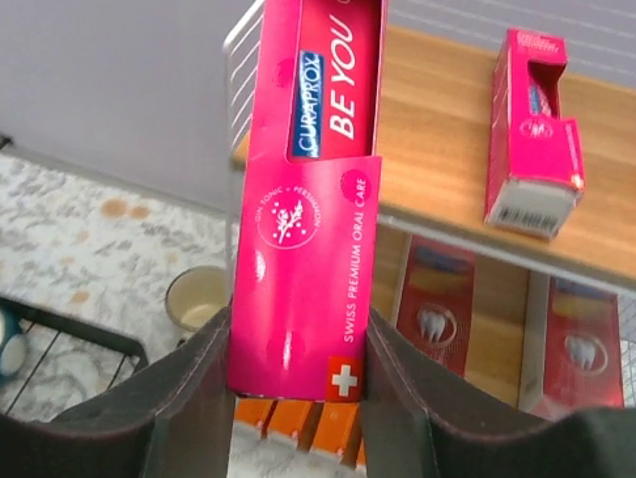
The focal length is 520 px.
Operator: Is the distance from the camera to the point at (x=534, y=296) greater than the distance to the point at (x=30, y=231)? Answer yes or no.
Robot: No.
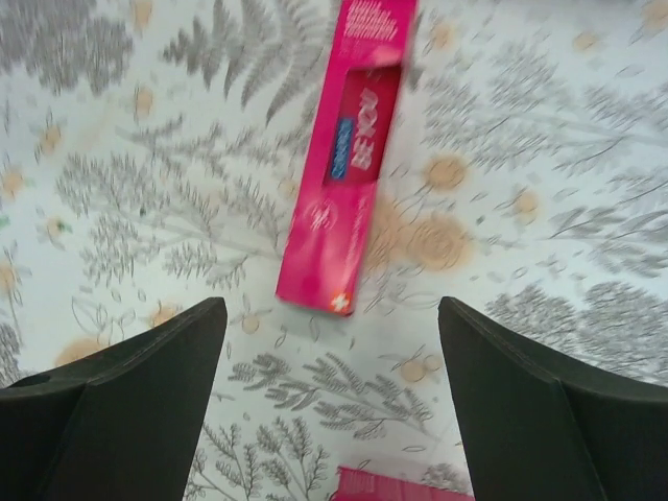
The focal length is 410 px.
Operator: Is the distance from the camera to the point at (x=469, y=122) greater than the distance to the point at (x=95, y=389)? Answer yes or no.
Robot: Yes.
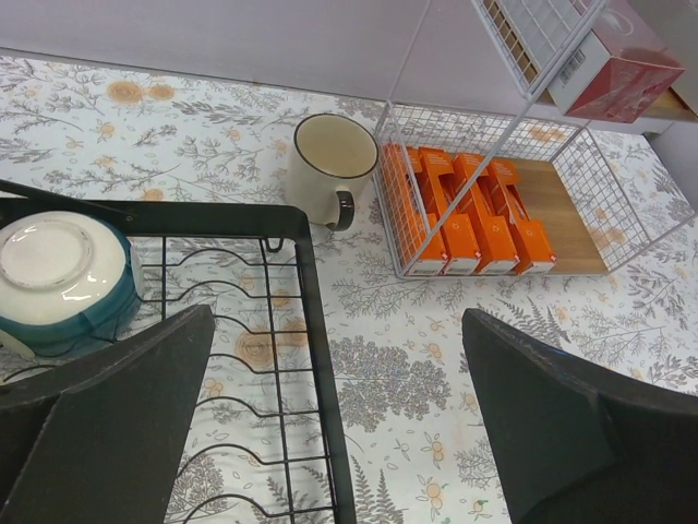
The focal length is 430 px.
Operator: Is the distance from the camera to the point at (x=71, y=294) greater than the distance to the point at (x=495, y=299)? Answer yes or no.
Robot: No.
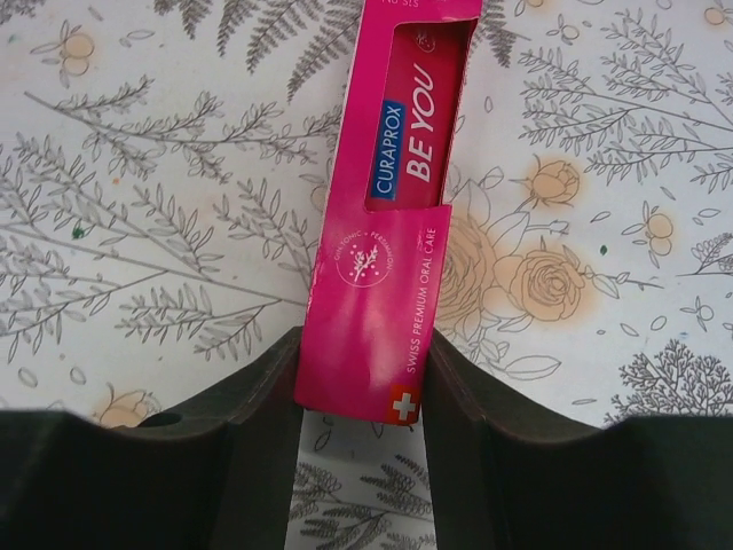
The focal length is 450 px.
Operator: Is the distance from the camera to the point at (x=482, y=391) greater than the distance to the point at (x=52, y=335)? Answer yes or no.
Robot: No.
